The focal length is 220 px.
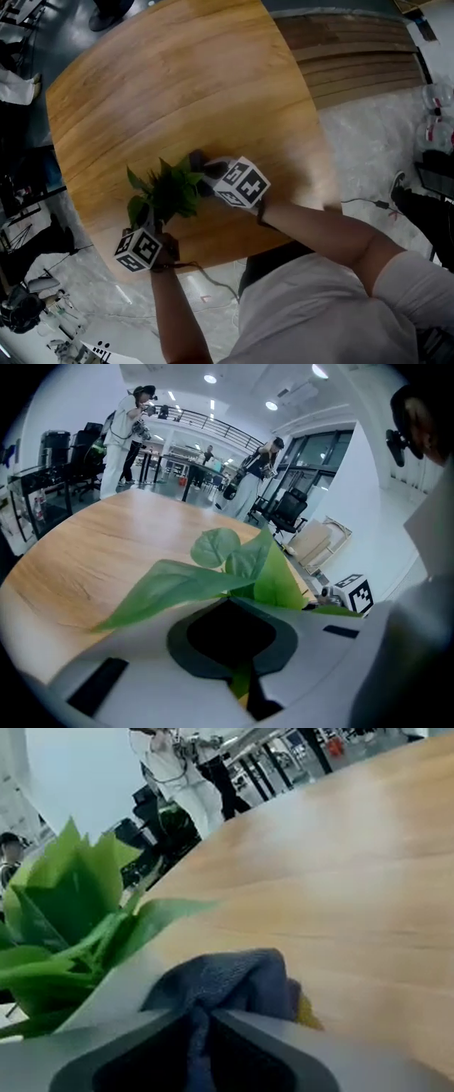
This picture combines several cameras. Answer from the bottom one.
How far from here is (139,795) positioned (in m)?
2.39

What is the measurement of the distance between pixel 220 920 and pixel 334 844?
0.596ft

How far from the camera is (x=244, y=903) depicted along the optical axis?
0.979 feet

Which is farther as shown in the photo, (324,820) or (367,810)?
(324,820)

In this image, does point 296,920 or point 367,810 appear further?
point 367,810

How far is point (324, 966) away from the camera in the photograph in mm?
158

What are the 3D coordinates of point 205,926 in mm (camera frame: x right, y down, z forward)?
(-30, 23, 315)

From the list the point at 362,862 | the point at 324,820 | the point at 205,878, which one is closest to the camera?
the point at 362,862

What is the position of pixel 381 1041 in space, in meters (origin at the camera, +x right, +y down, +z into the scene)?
(0.082, 0.069, 0.099)

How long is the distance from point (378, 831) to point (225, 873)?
27.7cm

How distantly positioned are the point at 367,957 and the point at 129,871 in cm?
172.8

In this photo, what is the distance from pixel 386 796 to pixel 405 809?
2.66 inches

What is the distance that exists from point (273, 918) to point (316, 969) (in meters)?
0.09

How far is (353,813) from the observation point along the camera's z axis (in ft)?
1.00

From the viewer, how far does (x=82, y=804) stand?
262.4 cm

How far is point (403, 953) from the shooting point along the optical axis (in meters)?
0.12

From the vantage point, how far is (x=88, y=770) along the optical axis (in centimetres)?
268.7

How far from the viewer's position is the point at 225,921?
293 millimetres

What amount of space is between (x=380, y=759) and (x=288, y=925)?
1.673ft

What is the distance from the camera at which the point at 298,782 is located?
289.4 centimetres

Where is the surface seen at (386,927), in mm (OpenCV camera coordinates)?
(115, 14, 146)

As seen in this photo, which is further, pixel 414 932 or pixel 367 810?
pixel 367 810

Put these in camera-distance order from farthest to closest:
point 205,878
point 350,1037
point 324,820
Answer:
point 205,878, point 324,820, point 350,1037
